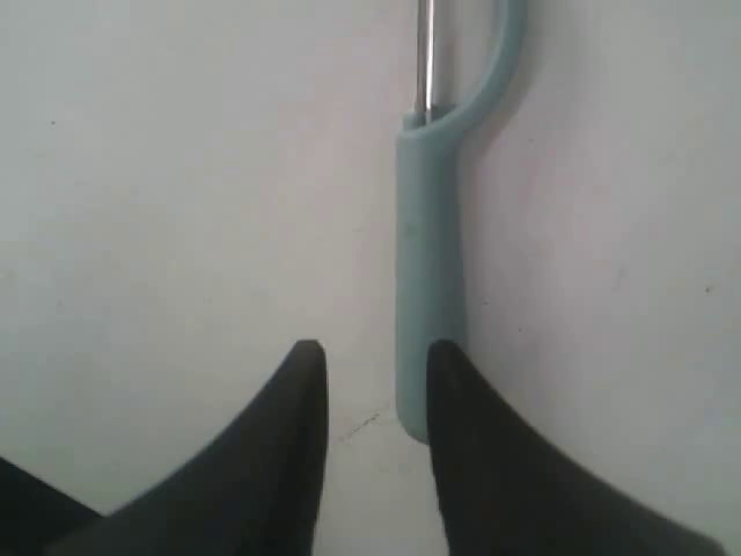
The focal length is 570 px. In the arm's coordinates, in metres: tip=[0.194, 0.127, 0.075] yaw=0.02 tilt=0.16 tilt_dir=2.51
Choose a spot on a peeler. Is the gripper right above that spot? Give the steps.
Peeler: pixel (428, 256)
Going straight down, the gripper lands at: (395, 315)
Error right in the picture ≈ 0.009 m
Error up in the picture ≈ 0.020 m
Picture right, in the arm's axes = (cos(yaw), sin(yaw)) = (cos(0.02), sin(0.02)) = (1.000, 0.020)
Picture up, in the arm's axes = (-sin(yaw), cos(yaw)) = (-0.020, 1.000)
Move = error right × picture right + error up × picture up = 0.009 × (1.000, 0.020) + 0.020 × (-0.020, 1.000) = (0.009, 0.020) m
Target = tip + move = (0.194, 0.127) + (0.009, 0.020) = (0.203, 0.147) m
Distance to move = √(0.009² + 0.020²) = 0.022 m
Lined up (within 0.02 m)? 0.022 ≥ 0.02, so no
